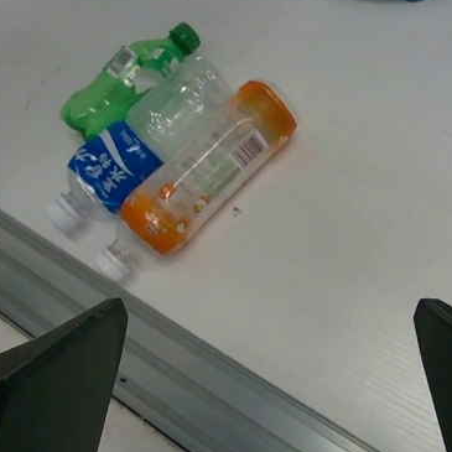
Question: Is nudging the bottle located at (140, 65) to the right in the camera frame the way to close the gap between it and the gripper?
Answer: yes

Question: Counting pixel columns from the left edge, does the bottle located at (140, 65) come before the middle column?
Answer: yes

